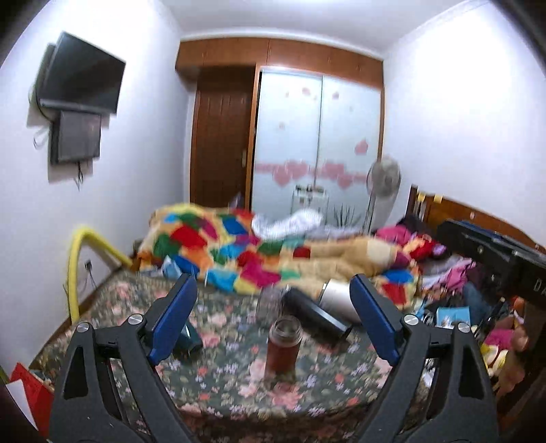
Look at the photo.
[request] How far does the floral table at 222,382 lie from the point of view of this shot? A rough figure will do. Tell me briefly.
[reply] About 31 cm from the camera.
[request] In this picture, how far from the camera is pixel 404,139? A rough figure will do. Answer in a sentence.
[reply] Pixel 404,139 sits about 176 cm away.
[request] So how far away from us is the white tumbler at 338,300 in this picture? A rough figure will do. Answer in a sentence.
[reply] It's roughly 48 cm from the lens.
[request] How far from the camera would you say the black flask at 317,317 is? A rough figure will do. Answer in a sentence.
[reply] It's roughly 44 cm from the lens.
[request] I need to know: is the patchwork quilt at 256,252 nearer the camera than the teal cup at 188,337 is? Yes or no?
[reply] no
